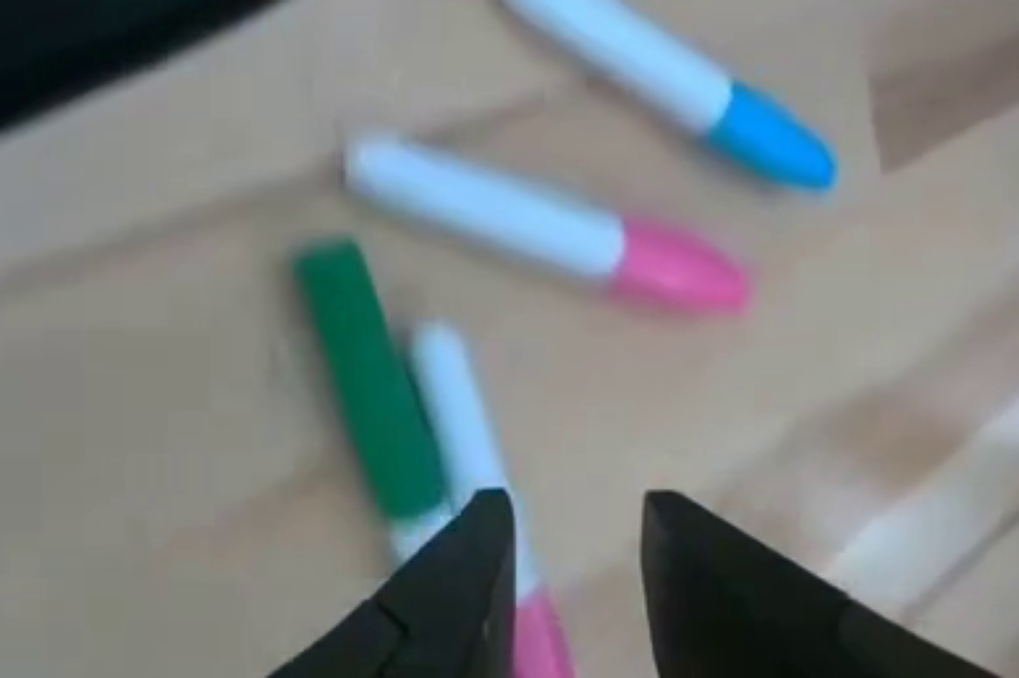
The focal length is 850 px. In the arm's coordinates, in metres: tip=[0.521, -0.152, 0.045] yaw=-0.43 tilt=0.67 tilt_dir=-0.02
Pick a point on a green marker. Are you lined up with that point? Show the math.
Green marker: at (368, 386)
Spot straight below the gripper: (433, 484)
Offset right in the picture: about -0.011 m
Offset up in the picture: about 0.017 m
Picture right, in the arm's axes = (cos(yaw), sin(yaw)) = (cos(-0.43), sin(-0.43)) = (0.909, -0.417)
Picture up, in the arm's axes = (-sin(yaw), cos(yaw)) = (0.417, 0.909)
Move = offset right * picture right + offset up * picture up = -0.011 * (0.909, -0.417) + 0.017 * (0.417, 0.909) = (-0.003, 0.020) m
New position = tip + move = (0.521, -0.152) + (-0.003, 0.020) = (0.518, -0.132) m
Length of the move = sqrt((-0.003)^2 + 0.020^2) = 0.02022 m
Lined up (within 0.02 m)? 0.02022 >= 0.02, so no
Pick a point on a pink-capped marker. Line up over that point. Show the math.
Pink-capped marker: at (535, 658)
Spot straight below the gripper: (433, 484)
Offset right in the picture: about 0.022 m
Offset up in the picture: about -0.036 m
Picture right, in the arm's axes = (cos(yaw), sin(yaw)) = (cos(-0.43), sin(-0.43)) = (0.909, -0.417)
Picture up, in the arm's axes = (-sin(yaw), cos(yaw)) = (0.417, 0.909)
Move = offset right * picture right + offset up * picture up = 0.022 * (0.909, -0.417) + (-0.036) * (0.417, 0.909) = (0.005, -0.042) m
New position = tip + move = (0.521, -0.152) + (0.005, -0.042) = (0.526, -0.194) m
Length of the move = sqrt(0.005^2 + (-0.042)^2) = 0.042 m
Lined up already (within 0.02 m)? 0.042 >= 0.02, so no
